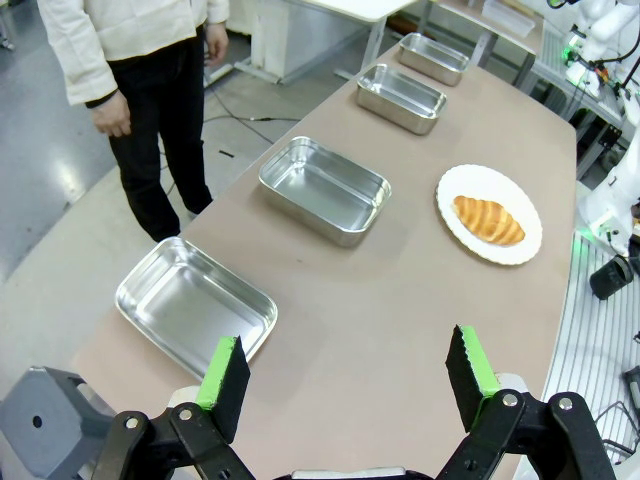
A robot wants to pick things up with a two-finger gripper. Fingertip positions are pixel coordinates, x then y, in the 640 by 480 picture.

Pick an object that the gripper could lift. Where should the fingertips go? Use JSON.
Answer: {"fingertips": [[352, 219], [382, 237]]}

